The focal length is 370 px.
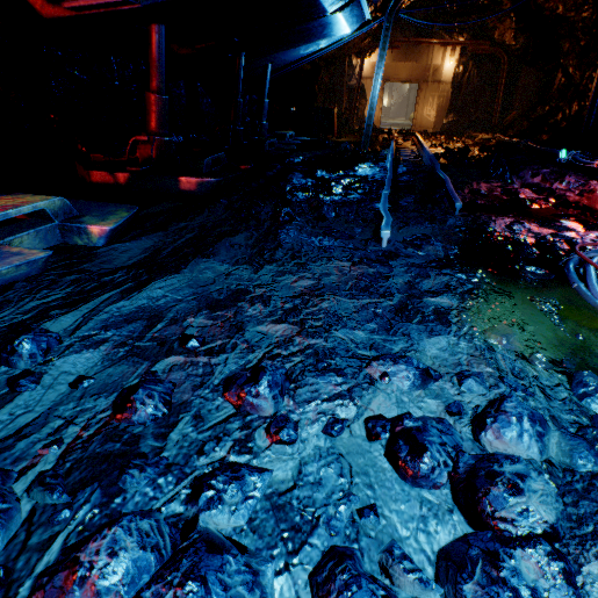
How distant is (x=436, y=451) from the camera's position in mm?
1162

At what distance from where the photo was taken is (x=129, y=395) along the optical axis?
1347 mm

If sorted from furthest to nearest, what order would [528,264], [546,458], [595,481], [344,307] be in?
[528,264], [344,307], [546,458], [595,481]

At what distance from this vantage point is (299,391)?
1.48 metres

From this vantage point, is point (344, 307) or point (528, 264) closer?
point (344, 307)

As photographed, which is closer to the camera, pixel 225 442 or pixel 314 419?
pixel 225 442

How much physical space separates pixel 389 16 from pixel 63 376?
1052 centimetres

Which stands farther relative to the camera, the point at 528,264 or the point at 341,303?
the point at 528,264

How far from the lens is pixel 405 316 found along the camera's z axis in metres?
2.10

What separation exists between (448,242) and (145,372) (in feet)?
9.65

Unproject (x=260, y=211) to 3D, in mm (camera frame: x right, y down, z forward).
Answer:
(-381, -877, 3934)

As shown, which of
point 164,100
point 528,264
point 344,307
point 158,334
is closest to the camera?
point 158,334

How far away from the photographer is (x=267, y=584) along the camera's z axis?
857 mm

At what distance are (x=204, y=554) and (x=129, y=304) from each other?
1460 millimetres

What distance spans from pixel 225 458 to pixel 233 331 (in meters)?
0.77

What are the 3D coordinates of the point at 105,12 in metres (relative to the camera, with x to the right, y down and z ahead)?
(-1.85, -2.74, 3.93)

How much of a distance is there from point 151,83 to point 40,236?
3.03 meters

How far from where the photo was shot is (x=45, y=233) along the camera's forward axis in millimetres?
2718

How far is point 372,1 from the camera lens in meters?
8.48

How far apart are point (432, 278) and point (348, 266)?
608 mm

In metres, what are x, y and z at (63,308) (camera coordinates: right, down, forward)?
(-1.18, 0.06, 1.94)

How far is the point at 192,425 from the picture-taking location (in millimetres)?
1316

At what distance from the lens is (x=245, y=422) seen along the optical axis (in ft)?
4.38
